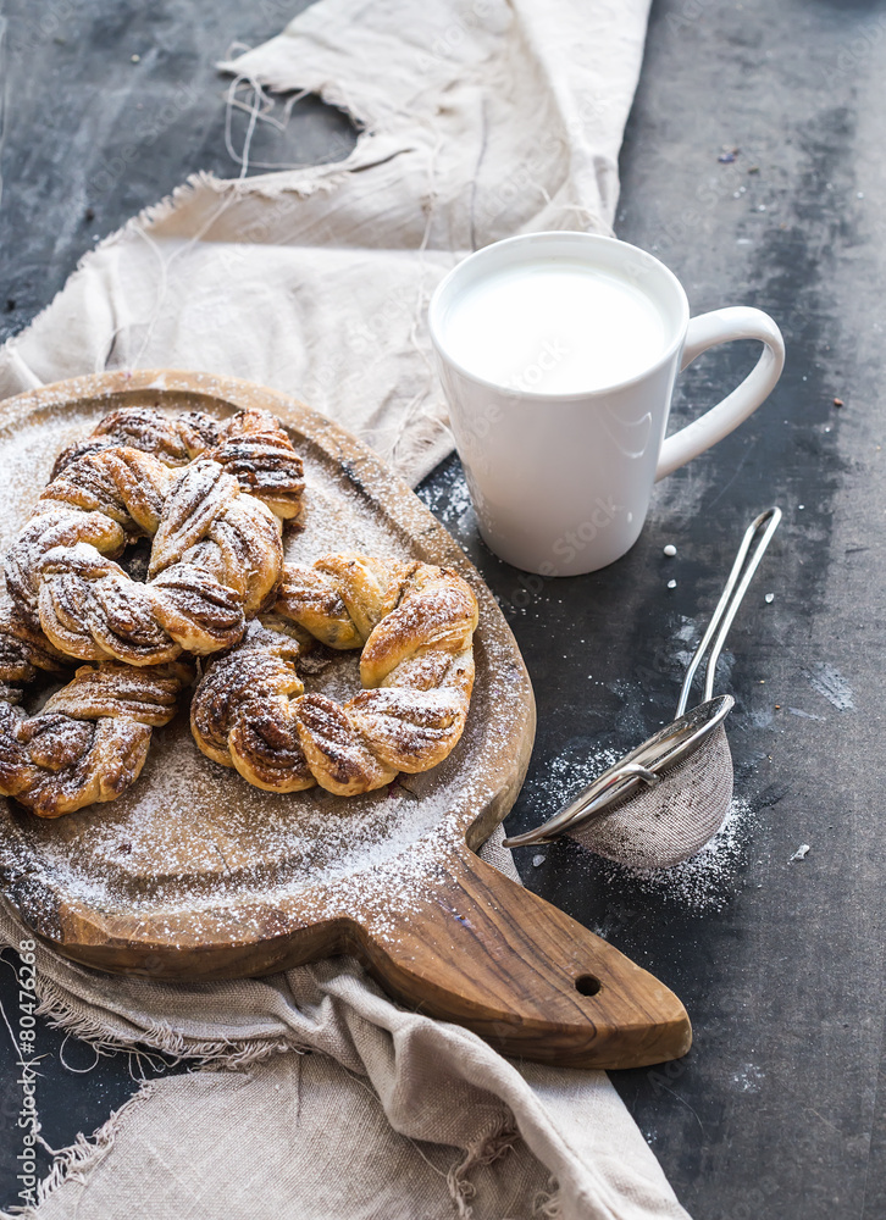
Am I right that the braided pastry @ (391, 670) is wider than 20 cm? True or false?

false

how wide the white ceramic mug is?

The white ceramic mug: about 10.3 cm.

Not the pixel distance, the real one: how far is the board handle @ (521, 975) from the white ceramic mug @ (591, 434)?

Roughly 18.2 cm in a straight line.

